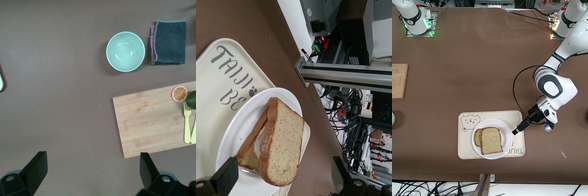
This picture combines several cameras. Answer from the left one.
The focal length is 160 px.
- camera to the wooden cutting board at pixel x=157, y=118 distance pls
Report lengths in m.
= 0.557
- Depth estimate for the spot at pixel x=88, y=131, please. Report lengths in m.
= 0.586
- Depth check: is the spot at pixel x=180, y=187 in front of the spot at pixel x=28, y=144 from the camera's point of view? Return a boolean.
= True
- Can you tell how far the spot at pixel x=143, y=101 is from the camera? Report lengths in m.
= 0.546
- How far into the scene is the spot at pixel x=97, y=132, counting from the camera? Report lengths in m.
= 0.586
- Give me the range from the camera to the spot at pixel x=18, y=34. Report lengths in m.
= 0.529
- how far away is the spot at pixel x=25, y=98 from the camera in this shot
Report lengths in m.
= 0.569
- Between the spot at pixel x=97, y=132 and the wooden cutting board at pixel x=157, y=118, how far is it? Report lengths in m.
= 0.226
